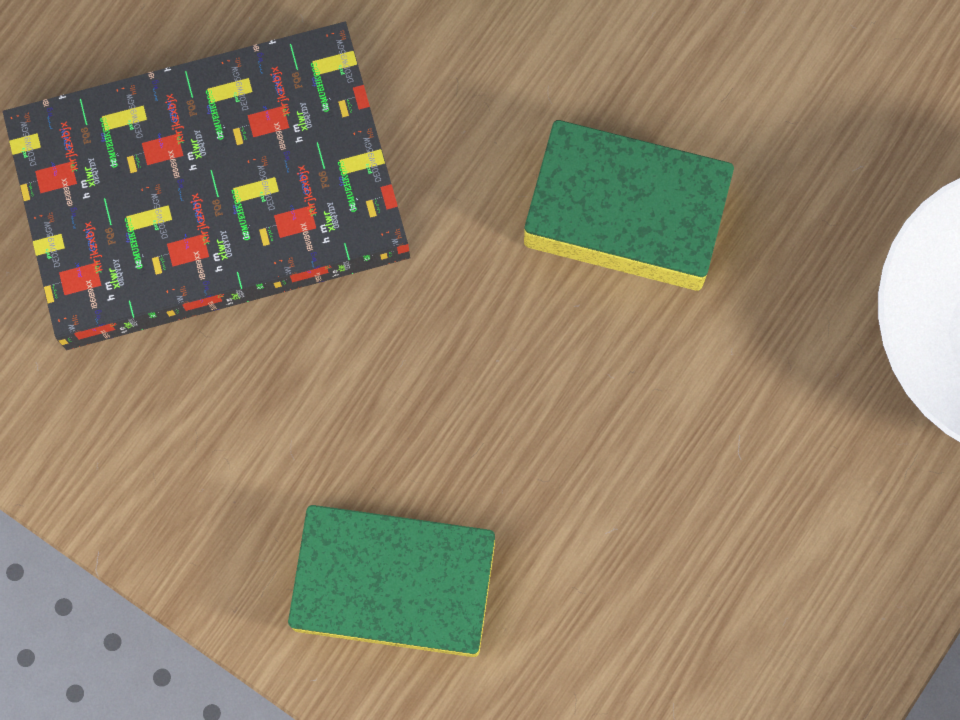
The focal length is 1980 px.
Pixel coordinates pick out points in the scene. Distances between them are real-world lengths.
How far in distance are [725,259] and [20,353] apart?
1.403ft

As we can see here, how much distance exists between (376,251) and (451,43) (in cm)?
15.3

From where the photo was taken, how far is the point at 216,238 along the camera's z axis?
1170 mm

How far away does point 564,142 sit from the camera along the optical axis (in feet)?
3.860

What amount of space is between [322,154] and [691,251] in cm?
22.7

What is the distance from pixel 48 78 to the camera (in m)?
1.227

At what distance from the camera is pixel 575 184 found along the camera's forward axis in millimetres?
1170

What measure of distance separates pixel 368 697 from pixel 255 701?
0.779 metres

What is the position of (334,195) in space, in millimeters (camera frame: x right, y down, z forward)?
(-86, -98, 1175)

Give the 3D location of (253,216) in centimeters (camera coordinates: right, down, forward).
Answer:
(-13.4, -8.5, 117.3)

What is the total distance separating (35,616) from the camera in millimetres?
1910

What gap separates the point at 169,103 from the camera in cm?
119.0

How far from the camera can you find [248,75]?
3.916 feet

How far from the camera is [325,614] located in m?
1.121
